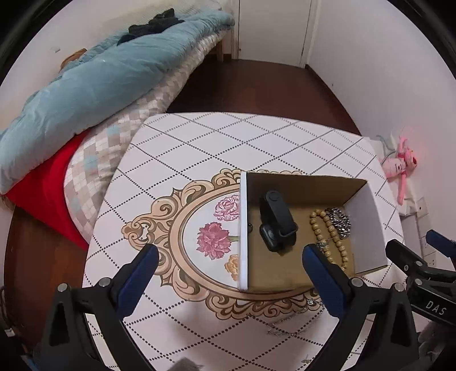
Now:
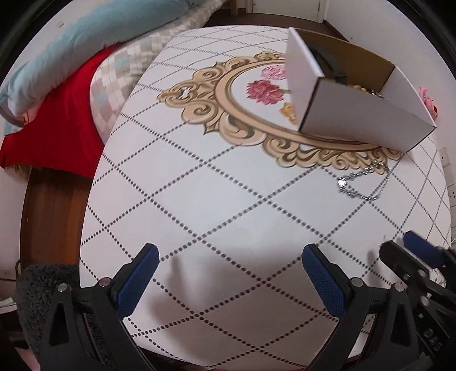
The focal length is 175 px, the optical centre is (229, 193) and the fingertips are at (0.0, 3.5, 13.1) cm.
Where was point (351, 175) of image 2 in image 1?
[280, 320]
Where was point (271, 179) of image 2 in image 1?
[210, 328]
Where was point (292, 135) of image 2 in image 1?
[231, 292]
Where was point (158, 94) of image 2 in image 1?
[122, 225]
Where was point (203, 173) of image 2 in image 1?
[161, 317]
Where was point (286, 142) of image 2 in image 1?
[225, 299]
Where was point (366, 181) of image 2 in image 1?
[295, 320]
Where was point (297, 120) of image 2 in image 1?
[238, 276]
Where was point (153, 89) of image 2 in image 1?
[118, 216]
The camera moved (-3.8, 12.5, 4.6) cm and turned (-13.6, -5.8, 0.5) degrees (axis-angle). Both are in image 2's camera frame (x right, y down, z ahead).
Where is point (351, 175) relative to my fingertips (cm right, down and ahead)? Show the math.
In image 1: (280, 320)
Lens distortion: too large to triangulate
Depth ≈ 13.8 cm
Right of the camera ≈ 11.7 cm
Down from the camera ≈ -1.7 cm
Offset = (right, down, depth) - fingertips = (11.7, -1.7, 13.8) - (0.0, 3.5, 13.1) = (11.7, -5.2, 0.7) cm
Would closing now pinch that exact spot? no
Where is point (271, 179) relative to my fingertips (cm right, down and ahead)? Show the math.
In image 1: (210, 328)
Lens distortion: too large to triangulate
Depth ≈ 14.4 cm
Right of the camera = (x - centre x) × depth / focal length = (271 - 229) × 14.4 / 175 = 3.5 cm
Down from the camera = (y - centre y) × depth / focal length = (179 - 193) × 14.4 / 175 = -1.2 cm
Offset = (right, down, depth) - fingertips = (3.5, -1.2, 14.4) - (0.0, 3.5, 13.1) = (3.5, -4.7, 1.3) cm
Would closing now pinch that exact spot? no
